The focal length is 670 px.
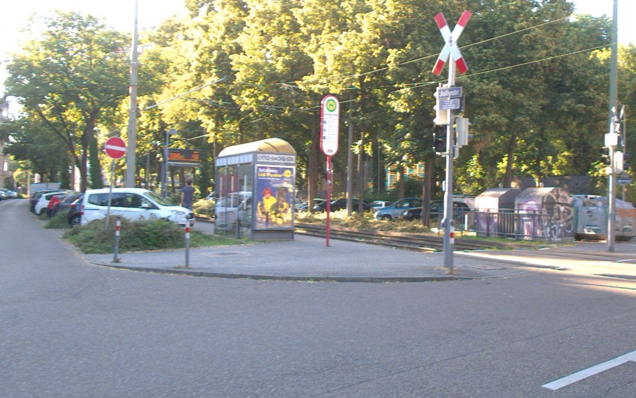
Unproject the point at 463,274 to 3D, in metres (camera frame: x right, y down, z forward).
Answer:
(2.78, 1.36, 12.67)

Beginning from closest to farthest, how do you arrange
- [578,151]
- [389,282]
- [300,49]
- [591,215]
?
[389,282]
[591,215]
[300,49]
[578,151]

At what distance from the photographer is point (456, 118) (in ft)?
88.1

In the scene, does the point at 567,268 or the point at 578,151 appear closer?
the point at 567,268

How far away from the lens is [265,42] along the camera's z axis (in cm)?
3818

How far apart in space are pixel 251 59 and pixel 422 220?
735 inches

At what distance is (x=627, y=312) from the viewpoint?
8.60 meters

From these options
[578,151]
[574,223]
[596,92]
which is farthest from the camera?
[578,151]

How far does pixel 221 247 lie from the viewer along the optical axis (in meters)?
18.4

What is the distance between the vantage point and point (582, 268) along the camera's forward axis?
14026 millimetres

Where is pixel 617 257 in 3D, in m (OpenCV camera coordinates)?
(7.91, 1.46, 17.46)

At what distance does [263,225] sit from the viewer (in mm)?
20025

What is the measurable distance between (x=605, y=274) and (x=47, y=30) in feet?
118

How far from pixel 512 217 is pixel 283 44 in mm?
17824

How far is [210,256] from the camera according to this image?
15.9 meters

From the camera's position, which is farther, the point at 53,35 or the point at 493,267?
the point at 53,35

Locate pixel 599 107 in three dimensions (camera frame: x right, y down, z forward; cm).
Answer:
(1370, -422, 3207)

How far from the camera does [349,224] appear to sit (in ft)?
107

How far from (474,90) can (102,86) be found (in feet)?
72.7

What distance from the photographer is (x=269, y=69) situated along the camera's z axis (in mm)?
38088

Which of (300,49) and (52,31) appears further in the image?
(52,31)

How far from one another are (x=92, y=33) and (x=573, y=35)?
26.1 meters

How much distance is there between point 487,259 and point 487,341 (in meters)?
9.31
